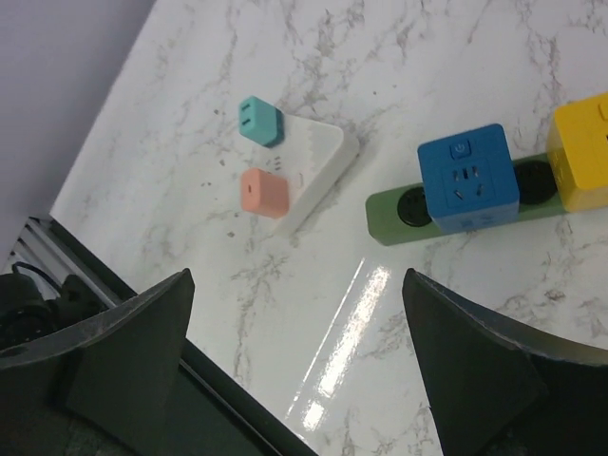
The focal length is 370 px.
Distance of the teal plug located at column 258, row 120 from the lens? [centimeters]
38.5
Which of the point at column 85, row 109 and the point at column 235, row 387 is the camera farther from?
point at column 85, row 109
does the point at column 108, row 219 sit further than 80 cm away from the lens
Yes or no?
no
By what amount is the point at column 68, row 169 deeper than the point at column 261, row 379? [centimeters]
34.1
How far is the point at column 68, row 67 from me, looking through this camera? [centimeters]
66.9
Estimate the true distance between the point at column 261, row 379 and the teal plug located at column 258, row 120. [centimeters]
27.4
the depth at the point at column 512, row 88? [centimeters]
34.5
